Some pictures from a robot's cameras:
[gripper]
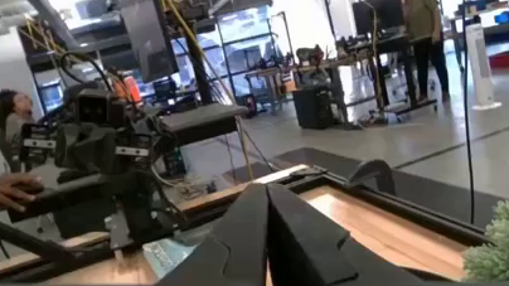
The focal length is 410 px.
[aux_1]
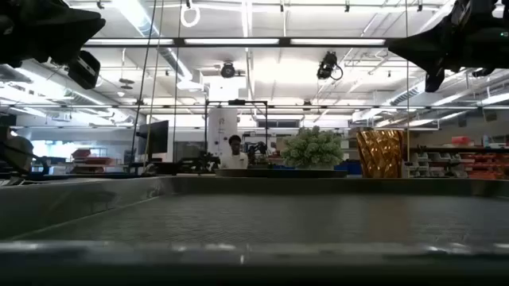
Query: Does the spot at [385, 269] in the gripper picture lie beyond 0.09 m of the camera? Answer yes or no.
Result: no
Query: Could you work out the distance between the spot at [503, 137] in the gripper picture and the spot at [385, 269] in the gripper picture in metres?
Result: about 3.93 m
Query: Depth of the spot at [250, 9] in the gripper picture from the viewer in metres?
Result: about 5.59 m
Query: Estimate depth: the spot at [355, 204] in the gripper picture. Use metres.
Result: about 0.71 m
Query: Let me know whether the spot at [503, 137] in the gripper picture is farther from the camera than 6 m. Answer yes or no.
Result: no
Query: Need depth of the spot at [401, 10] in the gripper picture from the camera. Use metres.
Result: about 4.57 m
